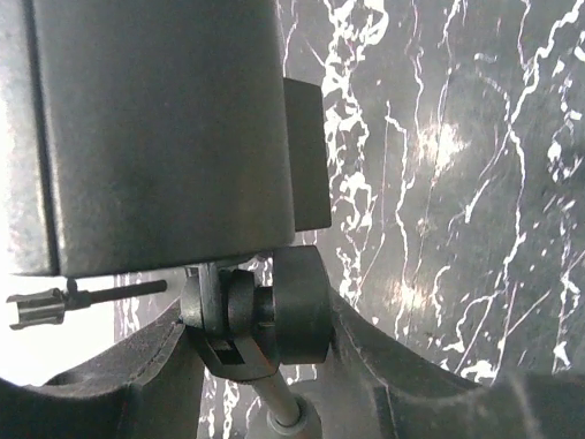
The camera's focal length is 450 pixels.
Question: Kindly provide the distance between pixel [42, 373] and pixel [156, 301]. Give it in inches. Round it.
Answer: I get 13 inches.

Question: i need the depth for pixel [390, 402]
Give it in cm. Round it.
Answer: Roughly 6 centimeters.

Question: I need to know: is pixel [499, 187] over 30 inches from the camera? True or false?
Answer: false

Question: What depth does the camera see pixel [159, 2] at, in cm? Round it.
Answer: The depth is 8 centimeters.

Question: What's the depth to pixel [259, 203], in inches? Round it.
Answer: Pixel [259, 203] sits about 4 inches away.

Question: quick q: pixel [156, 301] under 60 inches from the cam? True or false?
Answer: true

